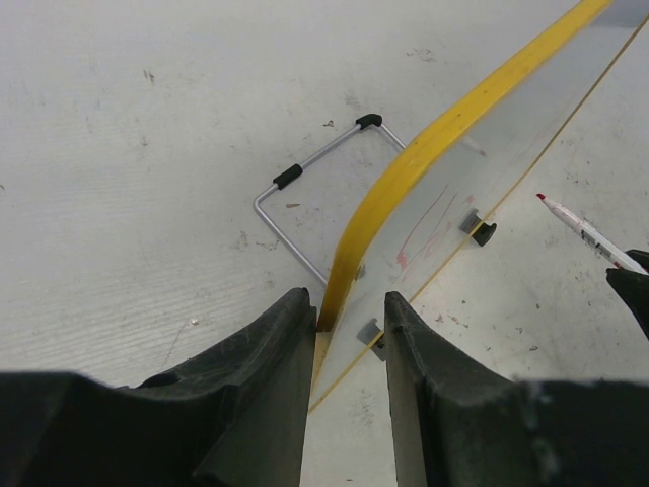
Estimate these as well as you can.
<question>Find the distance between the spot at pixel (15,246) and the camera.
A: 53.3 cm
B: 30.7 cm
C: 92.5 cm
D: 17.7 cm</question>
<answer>B</answer>
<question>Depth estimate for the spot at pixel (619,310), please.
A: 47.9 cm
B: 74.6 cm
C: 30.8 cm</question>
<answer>A</answer>
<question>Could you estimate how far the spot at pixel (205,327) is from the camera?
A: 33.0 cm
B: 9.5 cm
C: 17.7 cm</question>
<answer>A</answer>
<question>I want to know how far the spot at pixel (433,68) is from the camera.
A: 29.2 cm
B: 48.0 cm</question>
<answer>B</answer>
